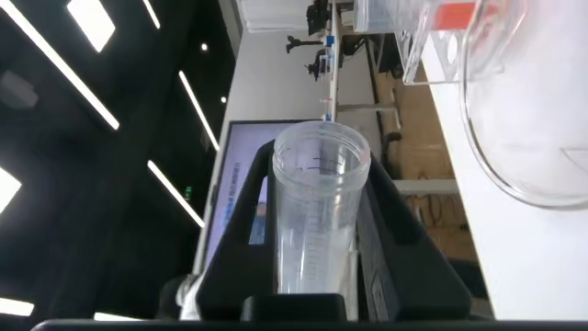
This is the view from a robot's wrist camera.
the depth at point (350,50), in m?

3.0 m.

From the camera's point of view, is point (286,67) or point (491,240) farther away?

Point (286,67).

What's the distance from my viewpoint to point (428,213), in m?

2.3 m.

Going by depth from the camera, is point (200,21) the nearer one relative to point (214,177)? Yes or no?

No.

Tell me the distance between the camera and point (266,101). Report lengths in m.

4.0 m.

From point (266,101), how far is point (428,213), in m?

2.5 m.

